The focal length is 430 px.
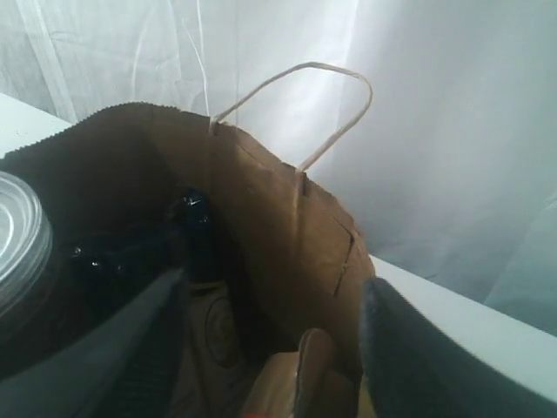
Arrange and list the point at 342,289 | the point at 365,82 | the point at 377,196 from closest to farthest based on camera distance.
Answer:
the point at 342,289 < the point at 365,82 < the point at 377,196

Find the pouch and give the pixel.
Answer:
(305, 370)

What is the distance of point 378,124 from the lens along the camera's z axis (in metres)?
0.513

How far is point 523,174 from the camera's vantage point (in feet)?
1.470

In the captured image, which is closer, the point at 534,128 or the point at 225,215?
the point at 225,215

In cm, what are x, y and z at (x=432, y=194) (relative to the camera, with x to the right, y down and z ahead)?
(18.8, 0.4, 52.3)

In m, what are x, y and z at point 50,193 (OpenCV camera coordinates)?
(-0.120, 0.001, 0.230)

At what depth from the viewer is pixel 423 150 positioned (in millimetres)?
495

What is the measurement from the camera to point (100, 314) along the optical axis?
222 millimetres

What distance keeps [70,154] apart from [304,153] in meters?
0.414

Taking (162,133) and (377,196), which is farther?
(377,196)

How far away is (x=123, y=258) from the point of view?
0.229m

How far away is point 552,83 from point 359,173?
0.784ft

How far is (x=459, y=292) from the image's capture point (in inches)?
23.27

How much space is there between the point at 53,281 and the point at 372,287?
0.131m

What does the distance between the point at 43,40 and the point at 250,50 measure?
49.2 cm

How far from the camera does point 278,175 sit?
0.231 metres

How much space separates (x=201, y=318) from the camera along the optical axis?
0.257m

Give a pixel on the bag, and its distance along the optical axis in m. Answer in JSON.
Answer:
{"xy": [287, 226], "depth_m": 0.240}
